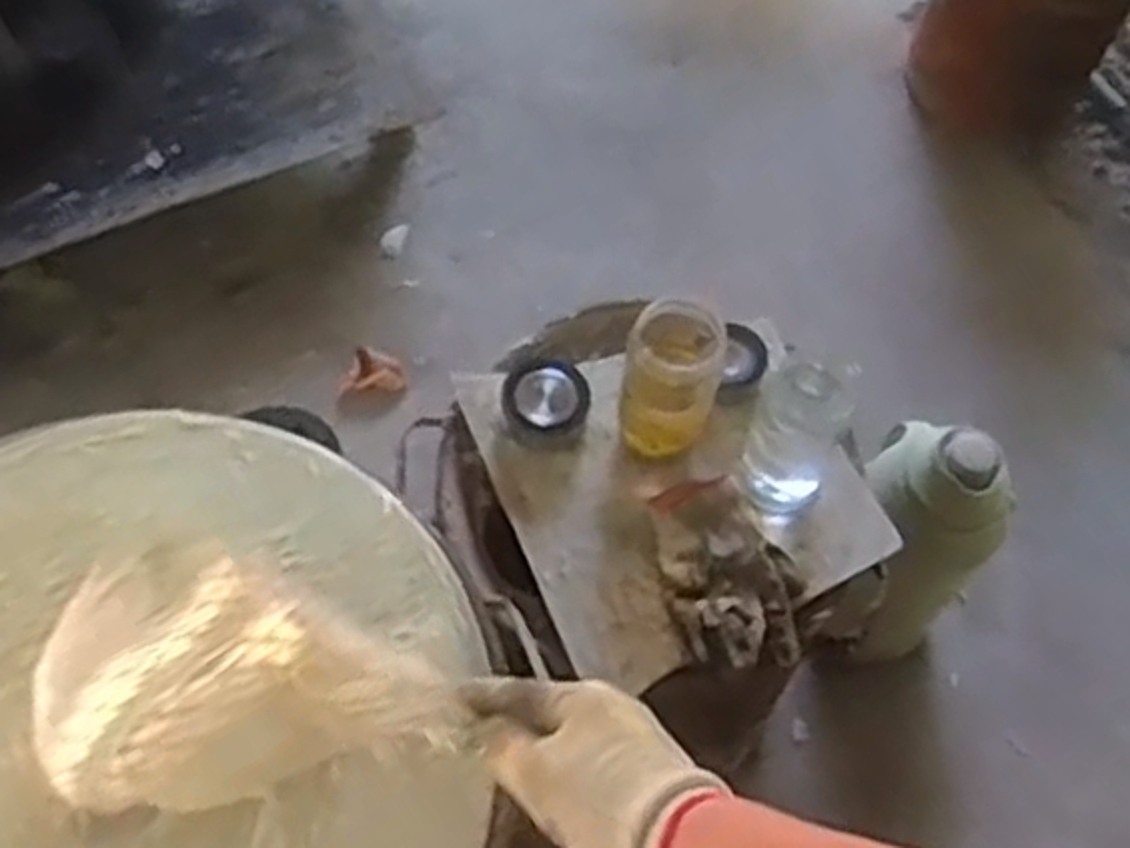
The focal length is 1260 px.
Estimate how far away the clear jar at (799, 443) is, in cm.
103.3
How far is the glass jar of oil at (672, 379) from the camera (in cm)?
101.7
